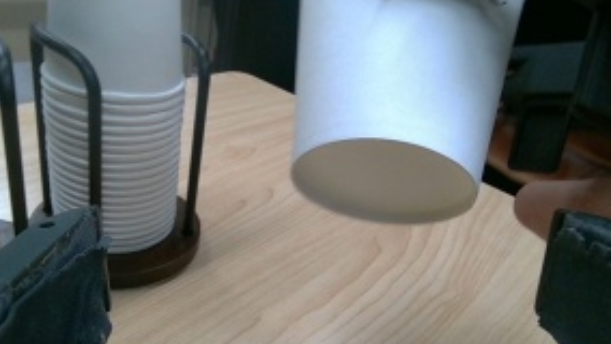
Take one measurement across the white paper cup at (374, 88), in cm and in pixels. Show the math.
Real size ≈ 5.4 cm
Endpoints: (297, 85), (499, 95)
Size in pixels = √((499 − 297)² + (95 − 85)²) = 202 px
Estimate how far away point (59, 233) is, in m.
0.078
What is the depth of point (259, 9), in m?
1.490
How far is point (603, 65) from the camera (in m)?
0.115
